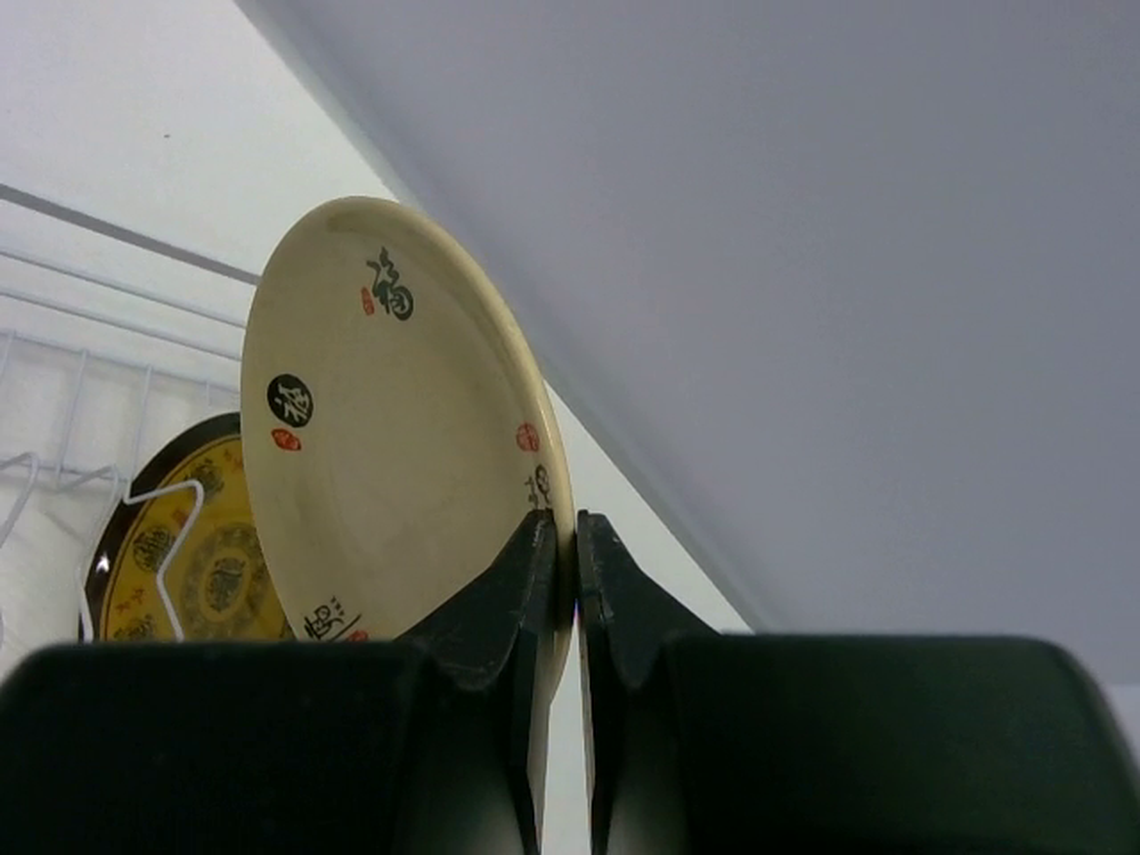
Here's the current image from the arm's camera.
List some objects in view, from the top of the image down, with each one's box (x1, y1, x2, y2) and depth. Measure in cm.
- white wire dish rack: [0, 187, 256, 677]; 35.4 cm
- yellow patterned plate: [86, 413, 294, 641]; 31.9 cm

